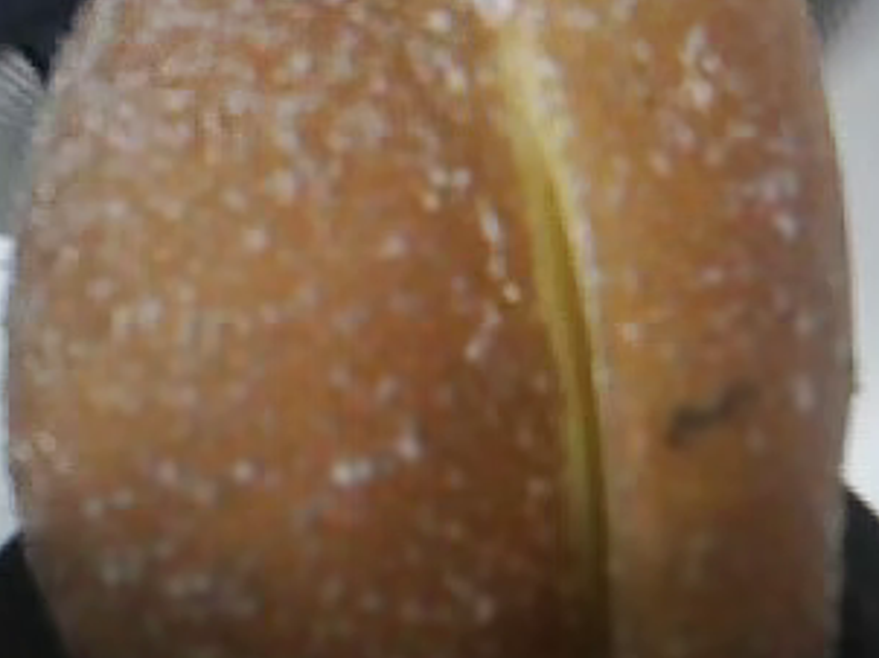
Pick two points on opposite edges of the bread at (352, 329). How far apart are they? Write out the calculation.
True size ≈ 5.0 cm
Edges: (10, 329), (848, 329)
Size in pixels = 848 − 10 = 838 px
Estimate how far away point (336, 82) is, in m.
0.076
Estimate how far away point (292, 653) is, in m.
0.076
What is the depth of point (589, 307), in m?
0.074
